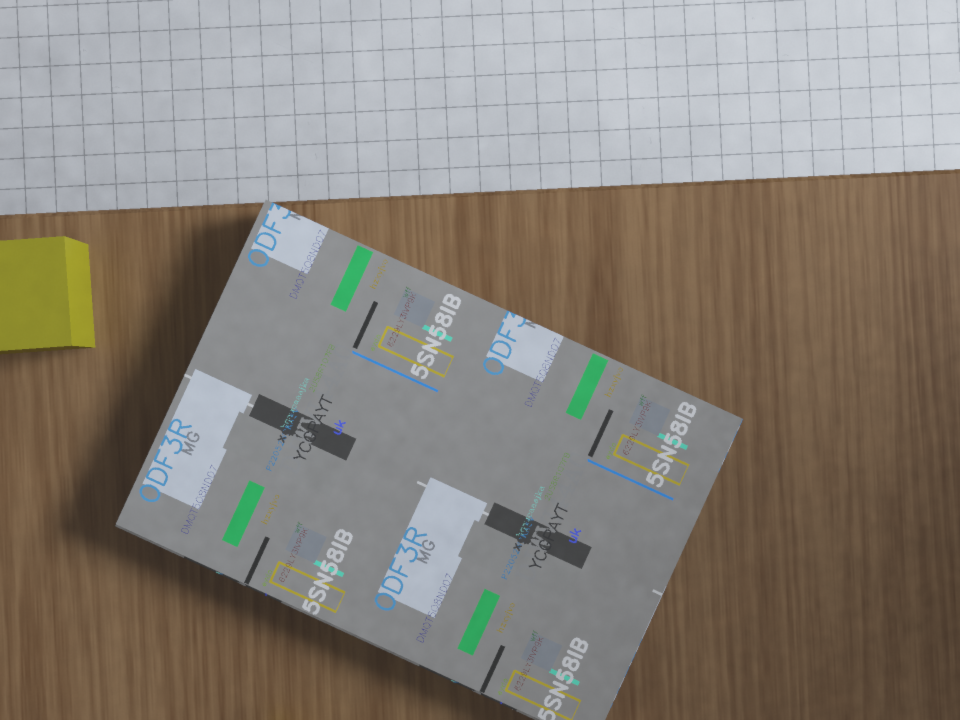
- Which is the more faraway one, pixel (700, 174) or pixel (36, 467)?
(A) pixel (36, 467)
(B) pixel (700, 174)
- (B) pixel (700, 174)
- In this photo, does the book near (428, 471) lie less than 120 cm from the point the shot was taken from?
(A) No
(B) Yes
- (B) Yes
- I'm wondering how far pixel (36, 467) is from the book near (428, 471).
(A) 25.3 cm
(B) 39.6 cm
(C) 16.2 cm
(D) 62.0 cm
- (C) 16.2 cm
